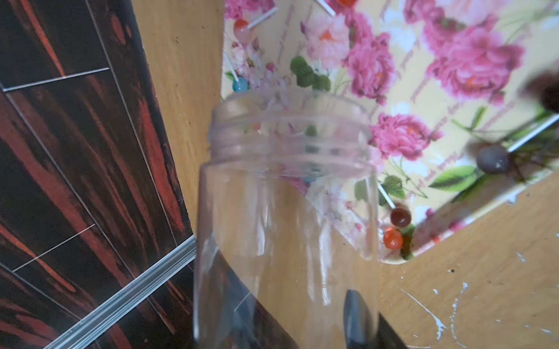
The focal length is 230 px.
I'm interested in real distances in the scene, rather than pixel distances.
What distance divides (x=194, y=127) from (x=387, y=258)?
0.27 m

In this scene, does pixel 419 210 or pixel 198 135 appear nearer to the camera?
pixel 419 210

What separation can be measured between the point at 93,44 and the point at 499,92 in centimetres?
39.9

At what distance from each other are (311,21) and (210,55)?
120mm

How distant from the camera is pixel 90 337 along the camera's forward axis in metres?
0.47

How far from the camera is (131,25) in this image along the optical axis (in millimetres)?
306

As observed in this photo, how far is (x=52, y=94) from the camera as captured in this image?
275mm

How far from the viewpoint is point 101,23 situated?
11.09 inches

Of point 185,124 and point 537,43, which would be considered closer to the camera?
point 537,43

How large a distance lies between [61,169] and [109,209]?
0.10 m

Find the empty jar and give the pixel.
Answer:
(283, 215)

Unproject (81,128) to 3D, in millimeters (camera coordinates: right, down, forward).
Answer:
(-272, -59, 312)

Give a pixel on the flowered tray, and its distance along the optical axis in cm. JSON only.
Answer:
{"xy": [416, 89], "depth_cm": 12.5}

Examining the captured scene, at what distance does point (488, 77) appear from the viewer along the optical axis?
4.14 inches

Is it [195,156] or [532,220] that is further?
[195,156]

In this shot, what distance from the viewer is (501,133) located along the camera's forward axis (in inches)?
4.36

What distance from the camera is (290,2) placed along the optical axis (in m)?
0.15

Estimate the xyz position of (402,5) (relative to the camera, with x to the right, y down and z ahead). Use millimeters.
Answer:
(61, -79, 113)

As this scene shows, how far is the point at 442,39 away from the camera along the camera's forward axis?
0.357 ft
